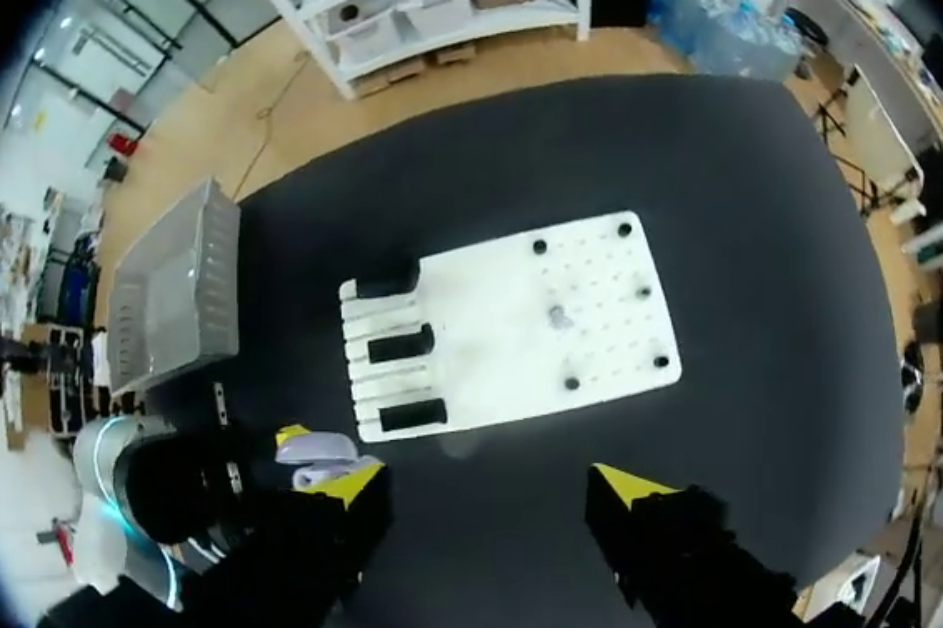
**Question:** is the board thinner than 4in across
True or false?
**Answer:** False

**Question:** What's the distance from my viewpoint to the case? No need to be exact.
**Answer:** It's roughly 6in from the lens.

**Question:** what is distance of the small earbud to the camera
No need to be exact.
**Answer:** Its depth is about 11in.

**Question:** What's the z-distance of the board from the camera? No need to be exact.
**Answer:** Estimated at 11in.

